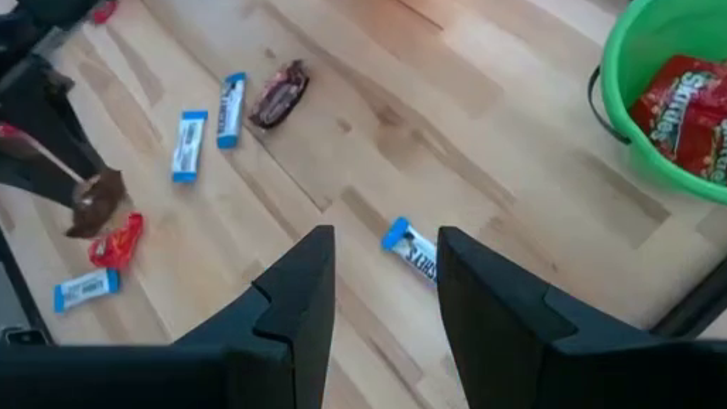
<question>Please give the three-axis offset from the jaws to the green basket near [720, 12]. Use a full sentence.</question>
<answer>For the jaws to reach the green basket, they need to travel 0.260 meters right, 0.050 meters up and 0.259 meters forward.</answer>
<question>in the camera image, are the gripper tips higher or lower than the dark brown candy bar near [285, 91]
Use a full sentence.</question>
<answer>In the camera image, the gripper tips appear lower than the dark brown candy bar near [285, 91].</answer>
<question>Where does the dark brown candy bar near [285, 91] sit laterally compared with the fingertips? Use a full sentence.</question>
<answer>Measured left/right from the fingertips, the dark brown candy bar near [285, 91] sits 0.090 meters left.</answer>
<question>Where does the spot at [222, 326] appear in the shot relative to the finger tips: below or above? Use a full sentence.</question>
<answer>The spot at [222, 326] appears below the finger tips in the shot.</answer>
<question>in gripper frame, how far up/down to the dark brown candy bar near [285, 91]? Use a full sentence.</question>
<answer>For the arm to point straight at the dark brown candy bar near [285, 91], its up/down shift in gripper coordinates is 0.042 meters down.</answer>
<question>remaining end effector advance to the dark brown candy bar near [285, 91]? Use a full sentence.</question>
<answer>Projected onto the approach axis, the distance from the fingertips to the dark brown candy bar near [285, 91] comes to 0.438 meters.</answer>
